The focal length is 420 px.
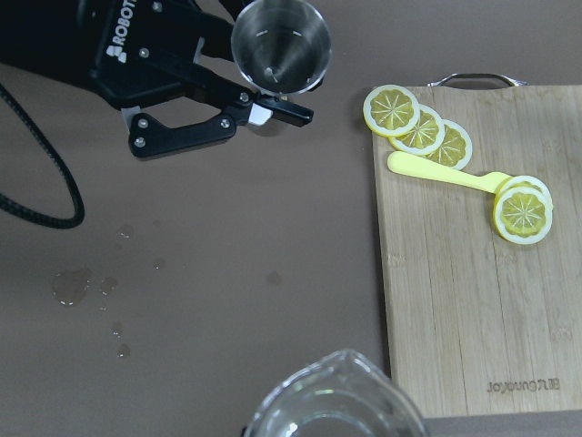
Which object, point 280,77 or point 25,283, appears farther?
point 25,283

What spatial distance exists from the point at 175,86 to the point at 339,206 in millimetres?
242

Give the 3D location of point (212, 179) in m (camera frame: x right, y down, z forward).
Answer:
(-0.082, -0.039, 0.435)

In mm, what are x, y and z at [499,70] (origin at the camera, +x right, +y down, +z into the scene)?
(236, -167, 478)

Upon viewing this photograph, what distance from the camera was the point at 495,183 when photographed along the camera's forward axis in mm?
422

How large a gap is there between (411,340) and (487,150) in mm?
211

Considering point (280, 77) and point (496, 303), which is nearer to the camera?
point (280, 77)

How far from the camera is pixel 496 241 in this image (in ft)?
1.373

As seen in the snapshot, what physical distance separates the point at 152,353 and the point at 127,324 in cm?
3.7

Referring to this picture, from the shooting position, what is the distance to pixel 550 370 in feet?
1.296

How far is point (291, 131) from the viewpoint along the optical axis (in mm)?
451

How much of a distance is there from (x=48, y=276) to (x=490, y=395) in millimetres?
433

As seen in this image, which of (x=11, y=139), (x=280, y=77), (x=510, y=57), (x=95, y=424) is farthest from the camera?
(x=510, y=57)

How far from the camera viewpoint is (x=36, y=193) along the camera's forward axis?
1.388ft

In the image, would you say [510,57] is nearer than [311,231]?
No

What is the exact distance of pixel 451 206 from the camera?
42.4cm

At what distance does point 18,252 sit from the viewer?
410 millimetres

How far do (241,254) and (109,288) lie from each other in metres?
0.131

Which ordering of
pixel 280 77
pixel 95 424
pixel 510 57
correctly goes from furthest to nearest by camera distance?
1. pixel 510 57
2. pixel 95 424
3. pixel 280 77

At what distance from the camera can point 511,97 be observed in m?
0.453

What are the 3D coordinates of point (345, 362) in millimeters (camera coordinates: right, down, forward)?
(50, 137, 398)

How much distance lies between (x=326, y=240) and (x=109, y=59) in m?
0.267

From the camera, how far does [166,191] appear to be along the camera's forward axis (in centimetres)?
43.0
